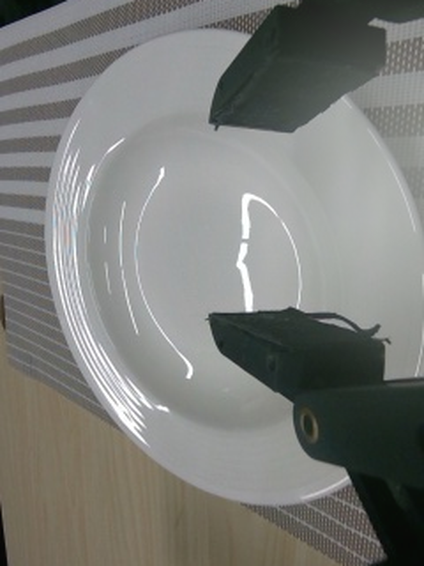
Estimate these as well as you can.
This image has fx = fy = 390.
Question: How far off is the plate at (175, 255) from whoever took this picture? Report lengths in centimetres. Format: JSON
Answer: {"answer_cm": 21.9}

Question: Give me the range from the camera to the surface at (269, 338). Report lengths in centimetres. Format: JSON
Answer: {"answer_cm": 7.5}

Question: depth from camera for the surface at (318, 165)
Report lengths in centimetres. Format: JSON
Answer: {"answer_cm": 14.1}

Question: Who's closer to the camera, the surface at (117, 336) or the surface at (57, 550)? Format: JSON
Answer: {"answer": "surface at (117, 336)"}

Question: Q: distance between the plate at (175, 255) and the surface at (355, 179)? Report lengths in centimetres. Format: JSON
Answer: {"answer_cm": 11.6}

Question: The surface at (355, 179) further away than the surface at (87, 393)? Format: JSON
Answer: {"answer": false}

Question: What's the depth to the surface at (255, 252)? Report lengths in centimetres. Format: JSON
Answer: {"answer_cm": 18.8}

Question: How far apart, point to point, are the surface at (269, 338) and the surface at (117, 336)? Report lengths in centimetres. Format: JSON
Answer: {"answer_cm": 17.9}

